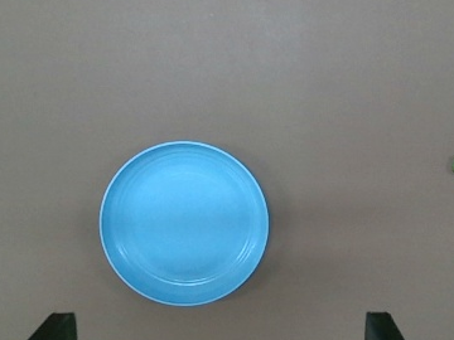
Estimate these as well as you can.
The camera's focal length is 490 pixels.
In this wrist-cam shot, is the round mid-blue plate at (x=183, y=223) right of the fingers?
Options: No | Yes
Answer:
No
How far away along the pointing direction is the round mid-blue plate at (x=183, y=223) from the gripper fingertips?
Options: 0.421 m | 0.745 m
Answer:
0.421 m
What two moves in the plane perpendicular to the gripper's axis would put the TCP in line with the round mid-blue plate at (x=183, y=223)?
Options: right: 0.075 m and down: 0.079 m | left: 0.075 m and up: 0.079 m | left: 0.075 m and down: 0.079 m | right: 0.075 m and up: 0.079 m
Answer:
left: 0.075 m and down: 0.079 m
